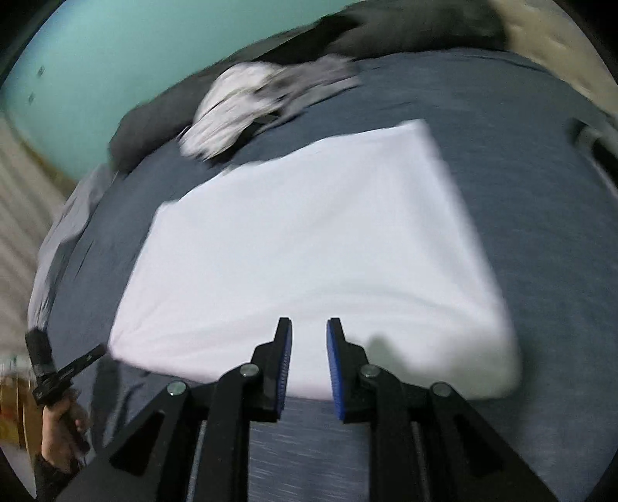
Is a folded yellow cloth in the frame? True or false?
False
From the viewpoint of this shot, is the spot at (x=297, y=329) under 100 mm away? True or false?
False
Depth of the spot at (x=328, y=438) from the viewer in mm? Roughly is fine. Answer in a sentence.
It's roughly 149 mm from the lens.
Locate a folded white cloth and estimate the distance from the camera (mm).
(x=309, y=247), 227 mm
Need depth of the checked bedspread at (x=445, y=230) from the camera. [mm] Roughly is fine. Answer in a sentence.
I can't find the checked bedspread in this picture.
